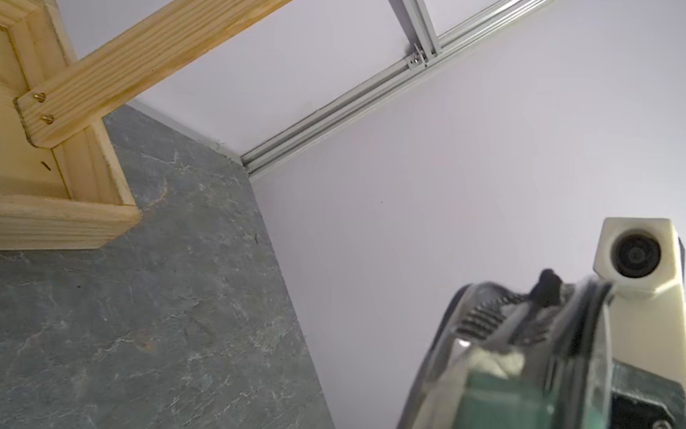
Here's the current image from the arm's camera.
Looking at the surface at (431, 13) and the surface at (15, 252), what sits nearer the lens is the surface at (15, 252).
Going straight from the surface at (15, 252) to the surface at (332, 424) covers 18.3 inches.
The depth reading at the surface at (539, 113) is 28.6 inches.
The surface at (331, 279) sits 31.2 inches from the camera.
